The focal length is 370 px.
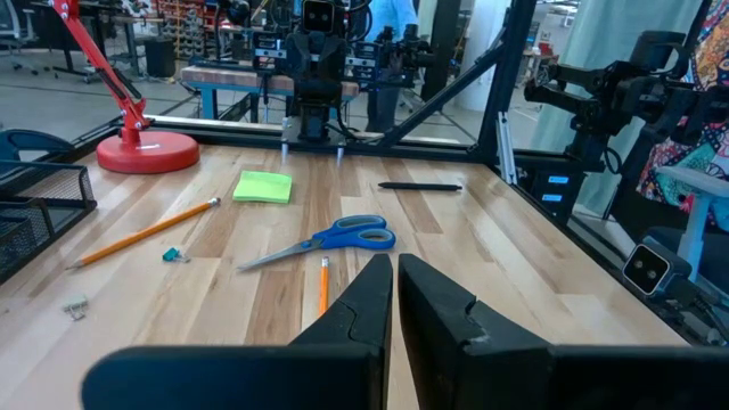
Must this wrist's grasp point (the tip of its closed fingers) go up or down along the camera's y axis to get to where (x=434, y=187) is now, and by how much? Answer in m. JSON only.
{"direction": "up", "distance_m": 0.054}

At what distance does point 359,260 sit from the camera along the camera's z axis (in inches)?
16.14

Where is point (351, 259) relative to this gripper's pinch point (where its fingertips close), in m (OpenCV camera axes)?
(-0.028, 0.037, 0.301)

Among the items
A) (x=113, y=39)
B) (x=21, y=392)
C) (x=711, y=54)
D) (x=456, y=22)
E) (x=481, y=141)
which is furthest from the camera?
(x=113, y=39)

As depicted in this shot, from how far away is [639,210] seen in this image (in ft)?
7.352

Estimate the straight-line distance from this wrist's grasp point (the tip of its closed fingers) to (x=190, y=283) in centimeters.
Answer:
29.9

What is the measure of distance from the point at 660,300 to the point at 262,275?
41.2cm

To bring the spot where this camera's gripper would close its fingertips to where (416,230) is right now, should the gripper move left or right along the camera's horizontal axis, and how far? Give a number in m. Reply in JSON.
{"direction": "right", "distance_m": 0.055}

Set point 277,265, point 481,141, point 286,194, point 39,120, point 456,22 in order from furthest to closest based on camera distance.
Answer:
point 456,22
point 39,120
point 481,141
point 286,194
point 277,265

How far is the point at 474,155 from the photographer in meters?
0.773

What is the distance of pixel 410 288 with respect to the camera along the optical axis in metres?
0.088

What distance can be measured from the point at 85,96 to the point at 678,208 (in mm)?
5295

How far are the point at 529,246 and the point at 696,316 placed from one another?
0.175m

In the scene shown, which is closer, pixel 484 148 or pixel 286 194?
pixel 286 194

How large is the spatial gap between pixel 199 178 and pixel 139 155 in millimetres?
92

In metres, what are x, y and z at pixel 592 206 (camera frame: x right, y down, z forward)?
(1.664, -0.013, 2.700)

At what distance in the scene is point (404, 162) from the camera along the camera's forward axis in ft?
2.420

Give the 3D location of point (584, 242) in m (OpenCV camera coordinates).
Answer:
(0.300, 0.046, 0.505)

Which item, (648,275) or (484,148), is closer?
(648,275)

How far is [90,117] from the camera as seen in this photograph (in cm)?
331.8

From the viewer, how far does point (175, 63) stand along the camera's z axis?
555.4 cm

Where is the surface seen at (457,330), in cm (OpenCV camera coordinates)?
(1.5, 2.1, 6.3)

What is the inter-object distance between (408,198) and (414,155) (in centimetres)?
20.8

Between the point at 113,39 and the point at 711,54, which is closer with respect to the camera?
the point at 711,54

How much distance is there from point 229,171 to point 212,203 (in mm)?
131

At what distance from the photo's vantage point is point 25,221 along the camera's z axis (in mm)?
341

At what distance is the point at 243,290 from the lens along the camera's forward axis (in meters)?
0.344
